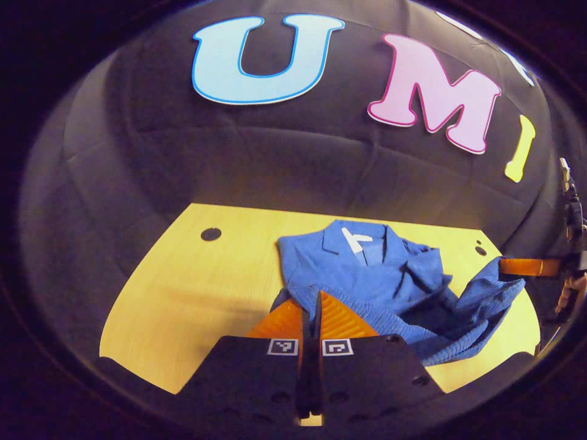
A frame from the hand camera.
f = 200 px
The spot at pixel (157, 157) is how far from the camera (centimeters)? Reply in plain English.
It's about 40.2 cm away.
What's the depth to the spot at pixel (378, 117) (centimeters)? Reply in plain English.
The camera is 32.7 cm from the spot at pixel (378, 117).
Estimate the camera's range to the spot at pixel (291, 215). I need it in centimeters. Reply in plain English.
I'd estimate 54.7 cm.
